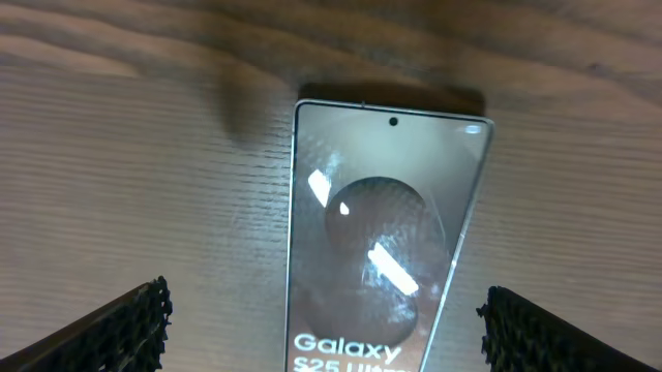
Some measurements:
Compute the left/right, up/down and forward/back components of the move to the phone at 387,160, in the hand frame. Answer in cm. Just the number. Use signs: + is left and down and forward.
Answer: -2.3, -2.1, 5.8
